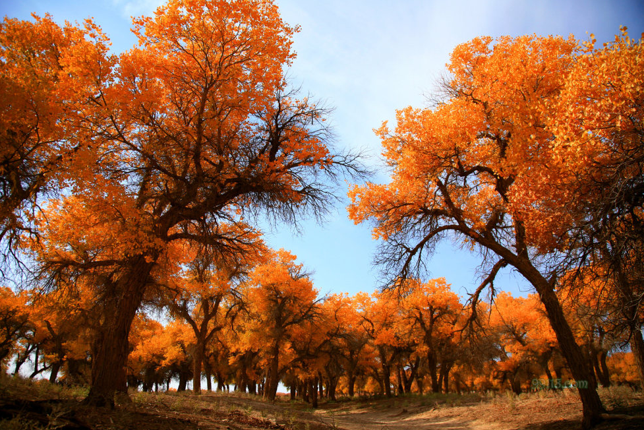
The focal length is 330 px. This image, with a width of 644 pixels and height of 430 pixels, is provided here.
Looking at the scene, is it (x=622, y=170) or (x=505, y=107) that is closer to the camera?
(x=622, y=170)

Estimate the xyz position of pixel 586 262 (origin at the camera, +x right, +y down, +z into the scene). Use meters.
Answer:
(4.42, 0.79, 5.47)

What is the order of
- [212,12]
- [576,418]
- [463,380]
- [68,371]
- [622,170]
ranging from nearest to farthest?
1. [622,170]
2. [212,12]
3. [576,418]
4. [68,371]
5. [463,380]

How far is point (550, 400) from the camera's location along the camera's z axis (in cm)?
1103

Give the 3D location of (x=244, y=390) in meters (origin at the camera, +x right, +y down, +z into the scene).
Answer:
(-7.60, 17.07, 31.88)

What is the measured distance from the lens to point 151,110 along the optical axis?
24.0ft

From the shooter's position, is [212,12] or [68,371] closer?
[212,12]

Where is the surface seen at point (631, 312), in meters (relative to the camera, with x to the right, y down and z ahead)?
(5.13, 1.62, 5.43)

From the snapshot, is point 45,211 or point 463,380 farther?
point 463,380

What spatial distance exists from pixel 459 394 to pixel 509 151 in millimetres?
19291

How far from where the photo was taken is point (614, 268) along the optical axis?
15.8 ft

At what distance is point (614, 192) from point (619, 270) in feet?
3.73

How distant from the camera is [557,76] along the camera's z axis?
8.20m

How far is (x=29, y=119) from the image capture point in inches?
237

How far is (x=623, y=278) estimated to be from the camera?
5040mm

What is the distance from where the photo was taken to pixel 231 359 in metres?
24.7

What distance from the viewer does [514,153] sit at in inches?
287

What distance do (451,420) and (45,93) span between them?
16.4 m

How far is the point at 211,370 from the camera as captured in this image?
34.1m

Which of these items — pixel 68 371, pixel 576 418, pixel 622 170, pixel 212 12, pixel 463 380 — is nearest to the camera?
pixel 622 170

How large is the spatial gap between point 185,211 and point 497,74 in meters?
9.00

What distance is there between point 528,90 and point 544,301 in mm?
5310

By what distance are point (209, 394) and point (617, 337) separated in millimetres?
15606
